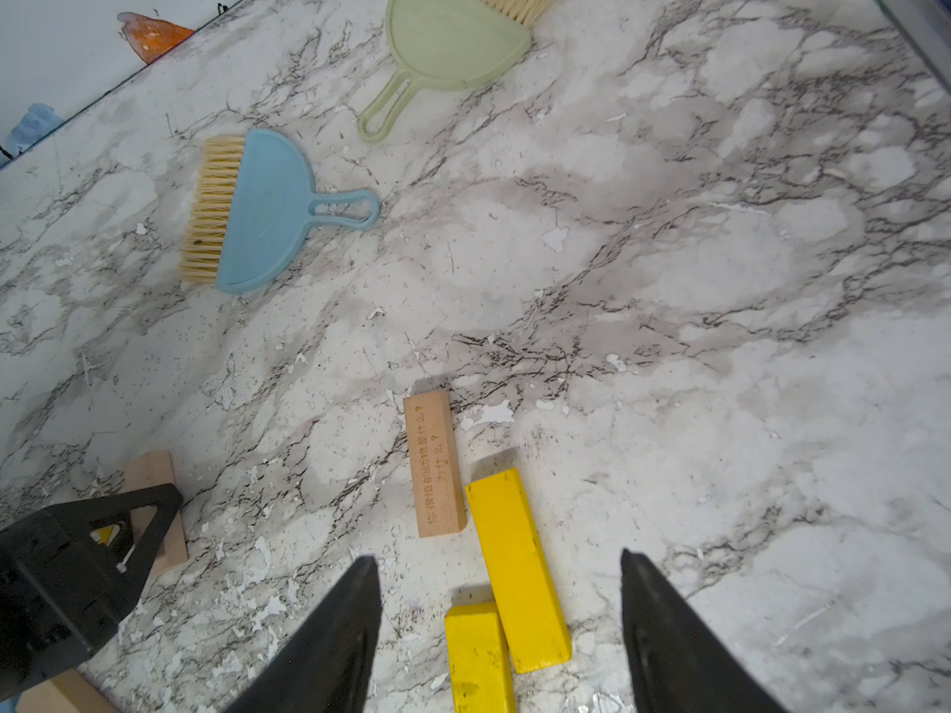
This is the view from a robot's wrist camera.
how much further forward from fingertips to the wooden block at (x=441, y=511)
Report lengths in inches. 4 in
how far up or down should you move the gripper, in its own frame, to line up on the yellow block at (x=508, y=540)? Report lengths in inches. 4 in down
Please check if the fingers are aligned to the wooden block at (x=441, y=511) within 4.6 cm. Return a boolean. false
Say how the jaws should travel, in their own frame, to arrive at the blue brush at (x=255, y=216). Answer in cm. 18 cm to the left / 4 cm up / 24 cm forward
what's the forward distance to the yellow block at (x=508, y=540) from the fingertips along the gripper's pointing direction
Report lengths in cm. 9 cm
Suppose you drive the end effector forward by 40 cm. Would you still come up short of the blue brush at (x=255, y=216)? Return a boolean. false
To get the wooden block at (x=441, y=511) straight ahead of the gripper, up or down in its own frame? down
